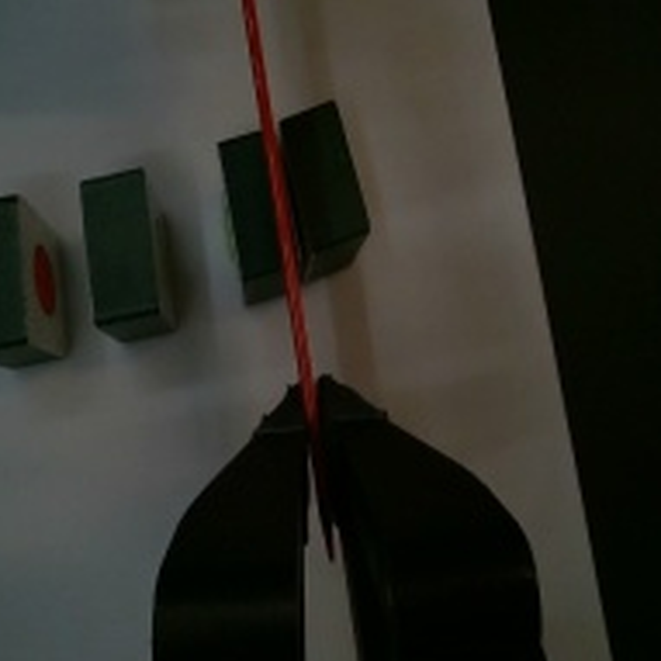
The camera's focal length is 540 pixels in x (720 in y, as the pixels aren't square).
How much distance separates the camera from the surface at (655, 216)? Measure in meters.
0.210m

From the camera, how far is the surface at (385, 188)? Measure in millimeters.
203mm

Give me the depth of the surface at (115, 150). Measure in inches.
7.6in

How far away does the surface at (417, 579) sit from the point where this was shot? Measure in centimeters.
7.2cm

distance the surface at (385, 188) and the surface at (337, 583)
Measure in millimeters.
109mm

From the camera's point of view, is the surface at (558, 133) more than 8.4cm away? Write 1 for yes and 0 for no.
1

